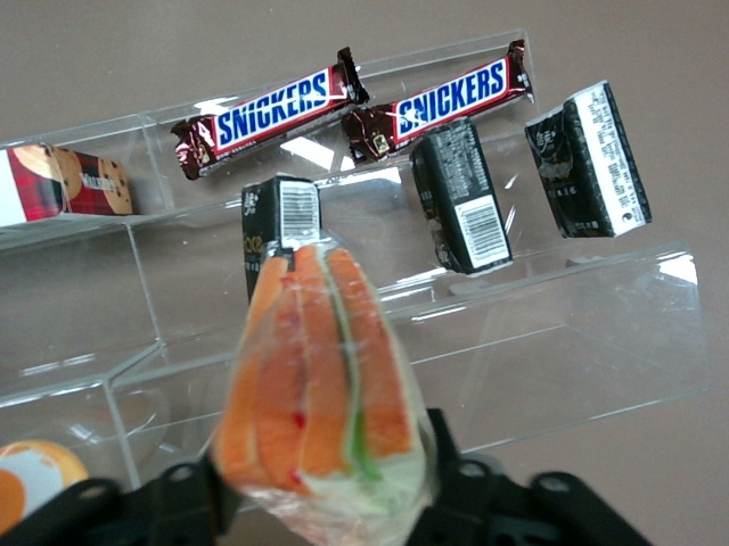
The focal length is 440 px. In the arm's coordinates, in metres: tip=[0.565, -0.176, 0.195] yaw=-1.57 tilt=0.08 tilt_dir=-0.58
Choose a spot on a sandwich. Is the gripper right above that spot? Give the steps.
Sandwich: pixel (320, 388)
Where the gripper would land: (341, 424)
Offset right in the image ~ -0.005 m
Offset up in the image ~ 0.024 m
Image right, in the arm's axes = (cos(yaw), sin(yaw)) = (cos(-1.57), sin(-1.57)) = (0.001, -1.000)
Image up, in the arm's axes = (-sin(yaw), cos(yaw)) = (1.000, 0.001)
Move = offset right * image right + offset up * image up = -0.005 * (0.001, -1.000) + 0.024 * (1.000, 0.001) = (0.024, 0.005) m
New position = tip + move = (0.565, -0.176) + (0.024, 0.005) = (0.589, -0.171) m
Length of the move = sqrt(0.024**2 + 0.005**2) = 0.025 m
Lined up (within 0.02 m)? 0.025 >= 0.02, so no
